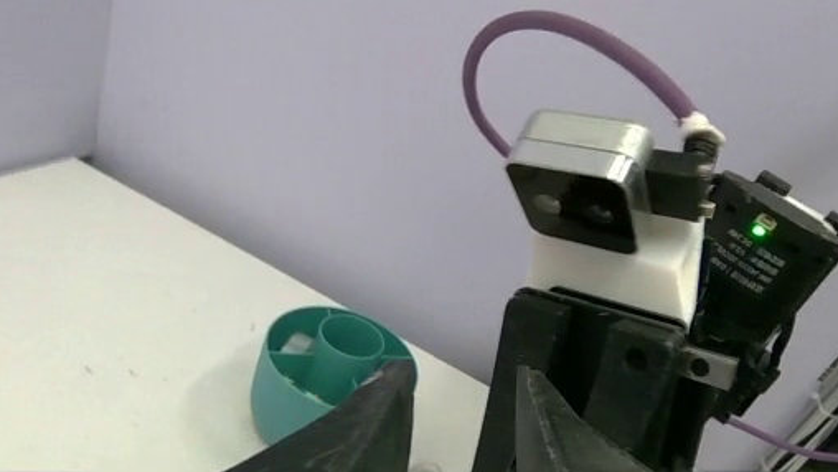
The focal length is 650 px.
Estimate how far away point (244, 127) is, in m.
0.818
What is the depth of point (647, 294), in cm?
21.3
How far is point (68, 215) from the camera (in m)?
0.753
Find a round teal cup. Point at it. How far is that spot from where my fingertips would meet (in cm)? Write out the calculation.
Where the fingertips would meet: pixel (460, 380), depth ≈ 14.9 cm
Round teal cup: pixel (319, 352), depth ≈ 57.8 cm
Forward = object depth - fingertip depth = 57.8 - 14.9 = 42.9 cm
Right of the fingertips ≈ -14.4 cm
Down from the fingertips ≈ 2.3 cm
Distance = sqrt(forward^2 + right^2 + down^2) = sqrt(42.9^2 + (-14.4)^2 + 2.3^2) = 45.3 cm
